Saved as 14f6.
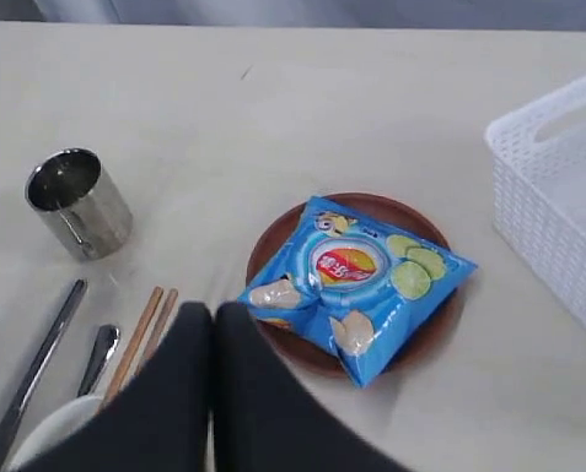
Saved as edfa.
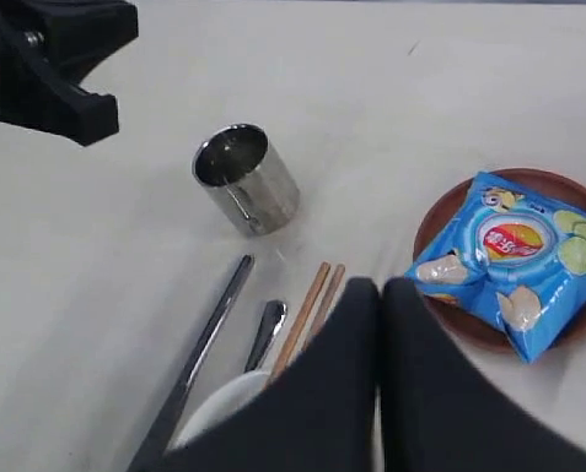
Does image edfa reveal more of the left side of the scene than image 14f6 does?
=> yes
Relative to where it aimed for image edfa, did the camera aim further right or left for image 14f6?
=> right
